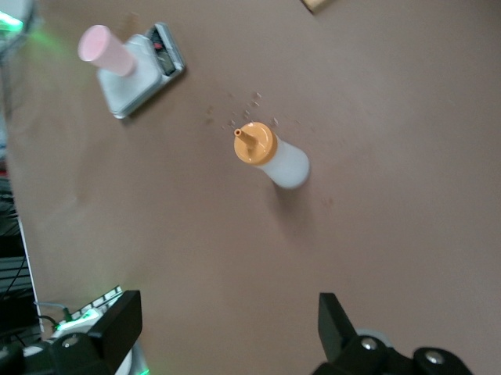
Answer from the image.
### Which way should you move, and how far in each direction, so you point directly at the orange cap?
1.6 cm right, 9.7 cm up

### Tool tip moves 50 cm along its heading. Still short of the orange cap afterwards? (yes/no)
no

